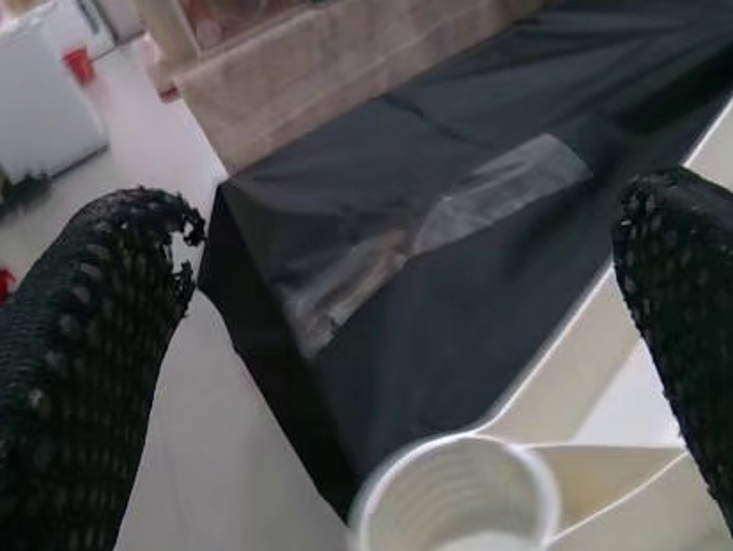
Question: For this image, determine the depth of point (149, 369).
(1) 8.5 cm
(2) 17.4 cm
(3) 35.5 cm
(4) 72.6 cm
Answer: (1) 8.5 cm

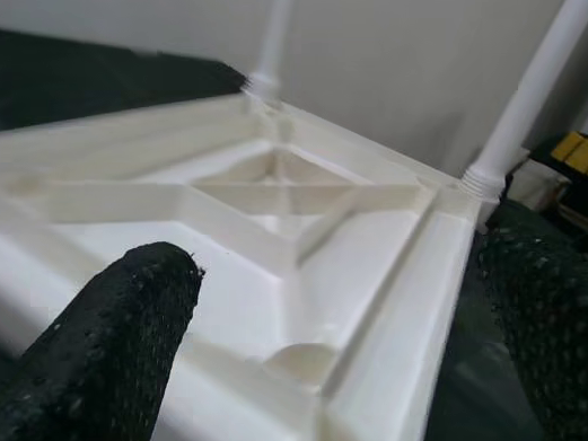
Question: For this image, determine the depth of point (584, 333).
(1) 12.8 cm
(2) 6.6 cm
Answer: (2) 6.6 cm

